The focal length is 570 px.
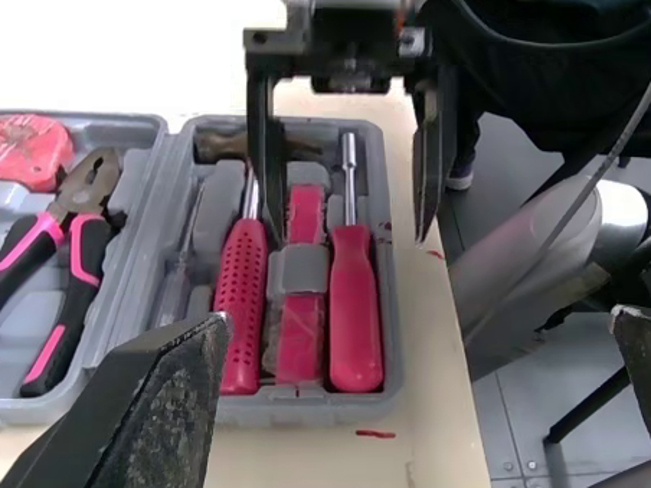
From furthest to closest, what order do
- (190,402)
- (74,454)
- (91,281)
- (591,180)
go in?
(591,180), (91,281), (190,402), (74,454)

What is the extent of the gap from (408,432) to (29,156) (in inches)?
9.59

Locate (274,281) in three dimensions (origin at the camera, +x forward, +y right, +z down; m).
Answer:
(0.259, -0.023, 0.017)

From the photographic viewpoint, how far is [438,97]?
8.77 inches

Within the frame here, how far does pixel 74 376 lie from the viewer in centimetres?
21.6

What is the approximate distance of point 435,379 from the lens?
0.245m

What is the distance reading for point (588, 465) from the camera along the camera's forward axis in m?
0.912

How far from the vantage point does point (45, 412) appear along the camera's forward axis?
215 mm

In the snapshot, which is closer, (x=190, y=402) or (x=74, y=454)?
(x=74, y=454)

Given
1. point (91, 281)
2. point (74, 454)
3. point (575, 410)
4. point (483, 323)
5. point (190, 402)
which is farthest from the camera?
point (575, 410)

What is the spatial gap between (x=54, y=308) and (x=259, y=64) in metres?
0.138

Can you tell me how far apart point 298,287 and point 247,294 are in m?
0.023

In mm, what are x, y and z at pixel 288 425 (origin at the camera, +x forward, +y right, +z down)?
(232, -15, 75)

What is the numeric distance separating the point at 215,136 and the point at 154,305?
0.388 feet

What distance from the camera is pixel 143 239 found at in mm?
271

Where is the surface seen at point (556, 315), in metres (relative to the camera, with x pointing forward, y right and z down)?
(0.434, 0.184, 0.057)

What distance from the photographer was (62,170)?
0.317 m

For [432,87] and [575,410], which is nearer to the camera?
[432,87]

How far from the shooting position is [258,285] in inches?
10.00

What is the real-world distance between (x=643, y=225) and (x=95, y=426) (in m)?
0.422

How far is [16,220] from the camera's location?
0.914 feet

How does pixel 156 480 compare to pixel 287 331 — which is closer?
pixel 156 480
